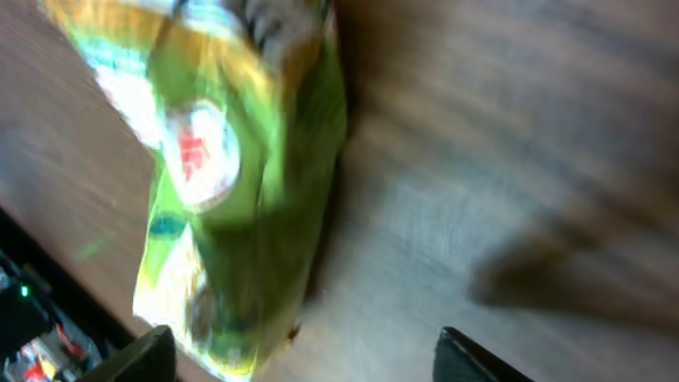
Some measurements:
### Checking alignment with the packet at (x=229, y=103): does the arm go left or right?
Left

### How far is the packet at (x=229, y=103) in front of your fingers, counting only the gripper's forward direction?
1.1 cm

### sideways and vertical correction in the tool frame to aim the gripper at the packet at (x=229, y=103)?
Left: 1.5 cm, up: 5.8 cm

